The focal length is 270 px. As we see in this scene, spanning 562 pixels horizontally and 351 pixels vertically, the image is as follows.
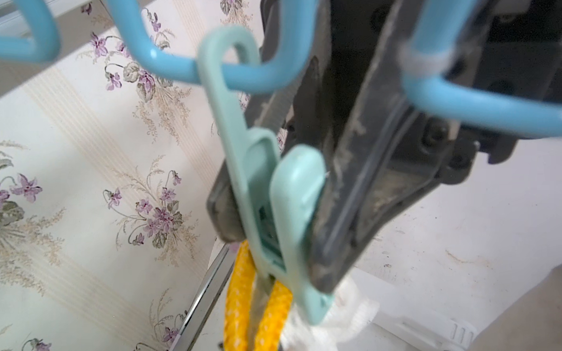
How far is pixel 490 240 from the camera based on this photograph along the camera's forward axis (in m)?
0.36

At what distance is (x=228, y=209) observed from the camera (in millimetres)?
62

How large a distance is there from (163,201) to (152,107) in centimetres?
12.7

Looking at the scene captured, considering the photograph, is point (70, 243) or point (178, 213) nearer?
point (70, 243)

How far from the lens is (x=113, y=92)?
0.987ft

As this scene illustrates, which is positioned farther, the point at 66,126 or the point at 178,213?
the point at 178,213

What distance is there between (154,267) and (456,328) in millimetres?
359

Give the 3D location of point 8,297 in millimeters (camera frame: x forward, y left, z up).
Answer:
(228, 259, -109)

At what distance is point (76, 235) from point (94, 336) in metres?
0.12

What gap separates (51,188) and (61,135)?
2.08 inches

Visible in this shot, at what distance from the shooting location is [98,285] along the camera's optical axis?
299 millimetres

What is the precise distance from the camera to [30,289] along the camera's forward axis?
24.2cm

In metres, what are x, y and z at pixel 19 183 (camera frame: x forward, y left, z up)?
(0.230, 0.251, -0.007)

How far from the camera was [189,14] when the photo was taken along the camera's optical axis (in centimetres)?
38.2

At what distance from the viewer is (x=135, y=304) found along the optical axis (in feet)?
1.12

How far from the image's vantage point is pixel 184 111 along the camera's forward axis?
15.53 inches

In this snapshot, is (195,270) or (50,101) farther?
(195,270)
